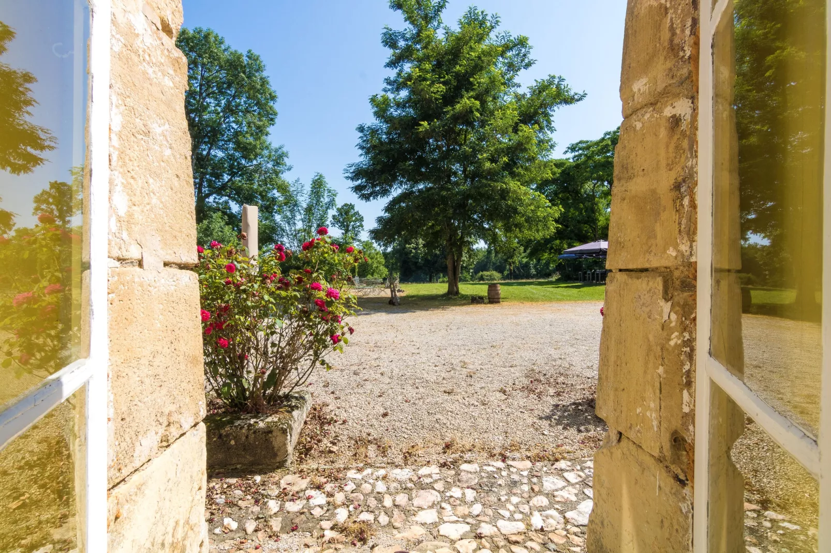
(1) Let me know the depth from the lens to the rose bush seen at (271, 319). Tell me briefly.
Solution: Around 3.76 m.
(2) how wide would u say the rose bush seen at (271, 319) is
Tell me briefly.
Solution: 1.28 m
